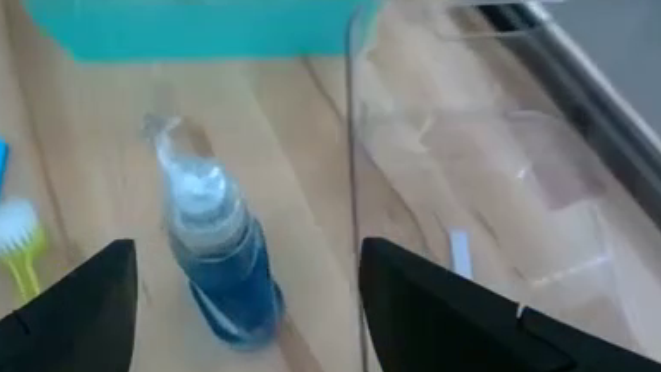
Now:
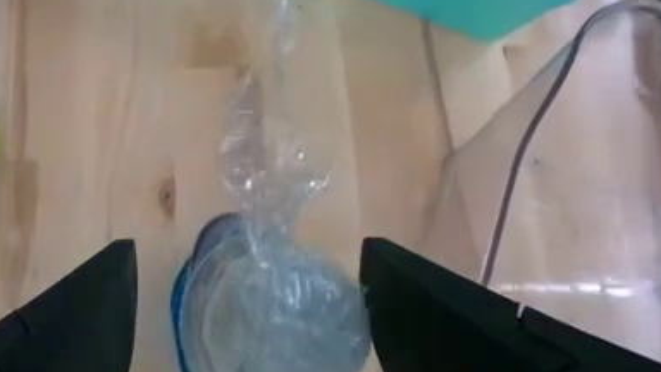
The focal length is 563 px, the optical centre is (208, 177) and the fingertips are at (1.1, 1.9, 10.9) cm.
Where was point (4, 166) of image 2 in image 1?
[56, 249]
